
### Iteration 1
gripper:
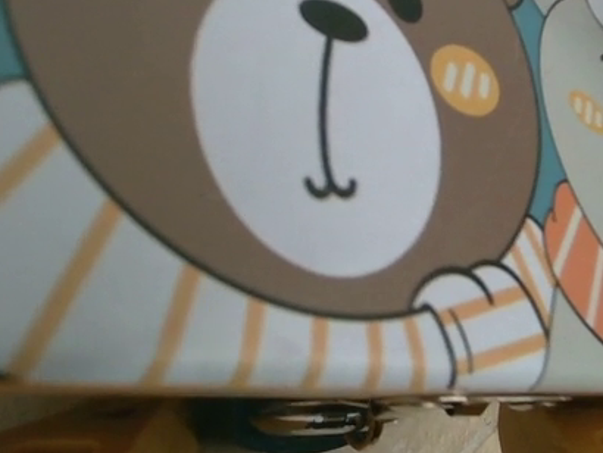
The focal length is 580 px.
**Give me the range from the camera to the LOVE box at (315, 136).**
~5.3 centimeters

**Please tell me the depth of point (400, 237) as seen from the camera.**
~5.3 centimeters

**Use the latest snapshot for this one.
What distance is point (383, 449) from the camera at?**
~12.3 centimeters


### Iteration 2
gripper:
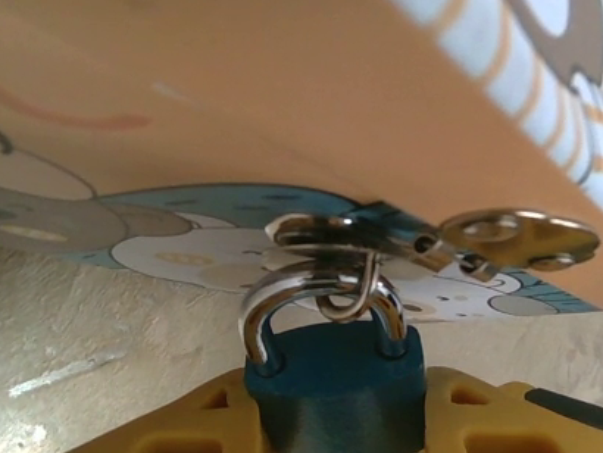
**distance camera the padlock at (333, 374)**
~8.2 centimeters

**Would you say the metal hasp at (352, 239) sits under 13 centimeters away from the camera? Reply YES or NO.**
YES

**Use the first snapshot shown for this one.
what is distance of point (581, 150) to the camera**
~6.5 centimeters


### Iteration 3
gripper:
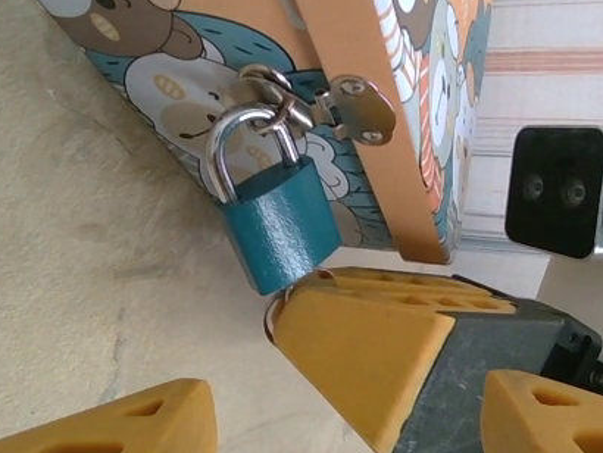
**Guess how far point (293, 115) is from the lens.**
~12.0 centimeters

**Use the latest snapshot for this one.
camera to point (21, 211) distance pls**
~12.2 centimeters

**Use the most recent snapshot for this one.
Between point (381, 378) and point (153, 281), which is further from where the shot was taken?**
point (153, 281)


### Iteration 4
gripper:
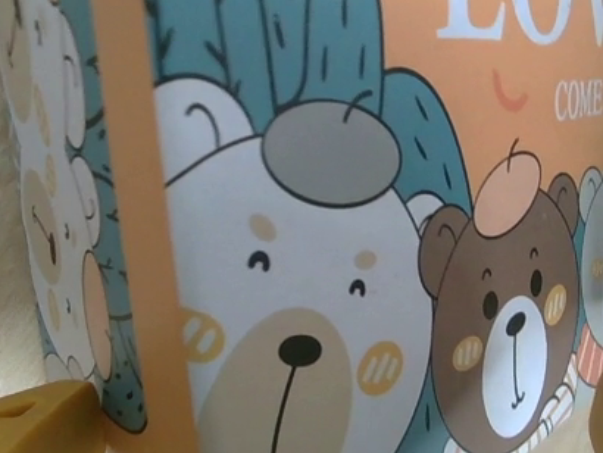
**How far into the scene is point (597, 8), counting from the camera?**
~10.7 centimeters

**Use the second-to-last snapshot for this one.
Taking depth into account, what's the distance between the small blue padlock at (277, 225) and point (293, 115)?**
~2.4 centimeters

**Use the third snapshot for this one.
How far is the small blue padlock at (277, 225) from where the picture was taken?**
~12.7 centimeters

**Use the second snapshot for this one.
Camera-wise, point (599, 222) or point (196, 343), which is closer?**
point (599, 222)

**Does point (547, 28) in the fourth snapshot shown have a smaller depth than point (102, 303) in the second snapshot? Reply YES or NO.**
YES

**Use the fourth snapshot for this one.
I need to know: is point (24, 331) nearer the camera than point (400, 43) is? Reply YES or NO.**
NO

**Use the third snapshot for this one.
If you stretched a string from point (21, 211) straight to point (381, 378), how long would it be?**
~8.5 centimeters

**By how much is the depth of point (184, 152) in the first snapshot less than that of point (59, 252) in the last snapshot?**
4.7 centimeters

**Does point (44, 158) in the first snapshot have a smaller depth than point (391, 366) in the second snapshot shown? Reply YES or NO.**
YES

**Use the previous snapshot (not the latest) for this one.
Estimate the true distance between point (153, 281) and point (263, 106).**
~6.9 centimeters

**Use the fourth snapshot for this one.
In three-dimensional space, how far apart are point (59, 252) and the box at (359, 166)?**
~5.2 centimeters

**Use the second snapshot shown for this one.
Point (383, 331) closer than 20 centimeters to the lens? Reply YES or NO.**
YES

